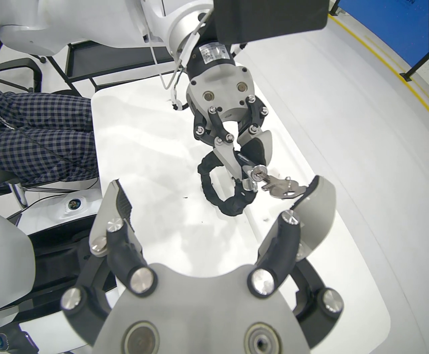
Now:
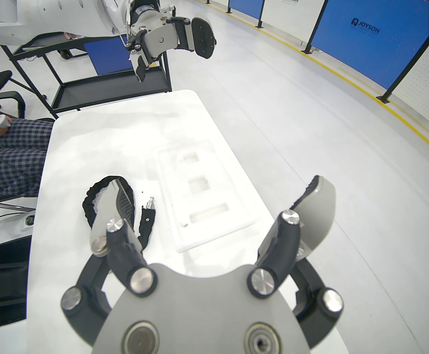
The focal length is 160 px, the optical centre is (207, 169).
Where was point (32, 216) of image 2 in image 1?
[75, 199]
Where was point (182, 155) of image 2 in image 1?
hidden
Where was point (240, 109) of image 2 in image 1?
[262, 78]
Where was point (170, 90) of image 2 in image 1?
hidden
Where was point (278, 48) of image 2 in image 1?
hidden
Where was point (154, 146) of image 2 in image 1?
hidden
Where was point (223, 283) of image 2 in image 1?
on the gripper
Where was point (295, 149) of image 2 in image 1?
[318, 126]
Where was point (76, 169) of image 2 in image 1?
[136, 157]
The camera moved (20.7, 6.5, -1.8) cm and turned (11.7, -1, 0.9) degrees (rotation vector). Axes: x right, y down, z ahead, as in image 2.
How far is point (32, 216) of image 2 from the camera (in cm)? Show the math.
In image 1: (75, 199)
Lens distortion: too large to triangulate
Depth by eye ≈ 62.0 cm
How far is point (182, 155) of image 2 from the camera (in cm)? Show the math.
In image 1: hidden, so can't triangulate
Depth by eye ≈ 48.7 cm
